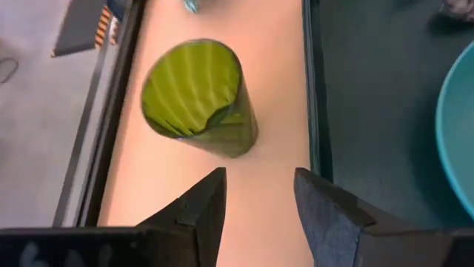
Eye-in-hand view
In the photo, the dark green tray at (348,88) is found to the right of the gripper.
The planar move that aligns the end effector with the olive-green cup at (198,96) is 5.6 centimeters left and 0.6 centimeters up.
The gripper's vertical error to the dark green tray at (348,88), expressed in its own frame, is 0.8 centimeters up.
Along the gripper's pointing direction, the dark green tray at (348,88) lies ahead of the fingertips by 21.2 centimeters.
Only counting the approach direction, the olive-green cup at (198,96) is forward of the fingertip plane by 16.4 centimeters.
